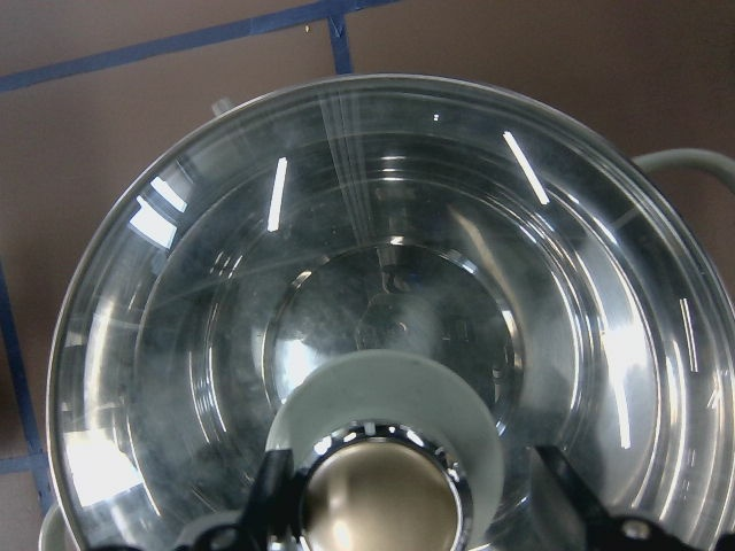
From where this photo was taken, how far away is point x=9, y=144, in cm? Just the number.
32.8

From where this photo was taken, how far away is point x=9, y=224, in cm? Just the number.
33.2

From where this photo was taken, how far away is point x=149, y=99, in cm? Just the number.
31.9

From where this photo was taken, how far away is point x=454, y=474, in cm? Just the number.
12.7

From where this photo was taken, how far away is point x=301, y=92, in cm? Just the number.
17.9

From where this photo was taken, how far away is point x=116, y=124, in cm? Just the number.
32.2

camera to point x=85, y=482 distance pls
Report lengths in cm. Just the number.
19.8

